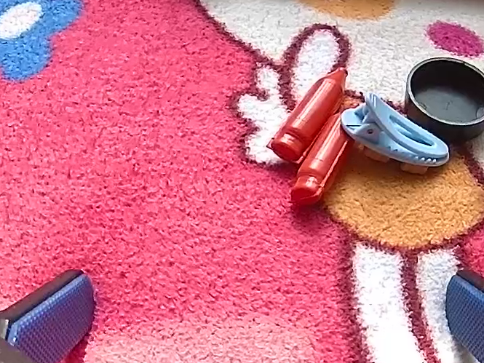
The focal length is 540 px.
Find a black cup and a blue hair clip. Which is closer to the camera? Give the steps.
Black cup: at (451, 99), depth ~ 19.3 cm
Blue hair clip: at (383, 132), depth ~ 17.0 cm
Compare the depths: 17.0 < 19.3
Answer: blue hair clip
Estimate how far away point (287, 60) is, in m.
0.212
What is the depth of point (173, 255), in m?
0.156
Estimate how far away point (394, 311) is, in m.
0.145
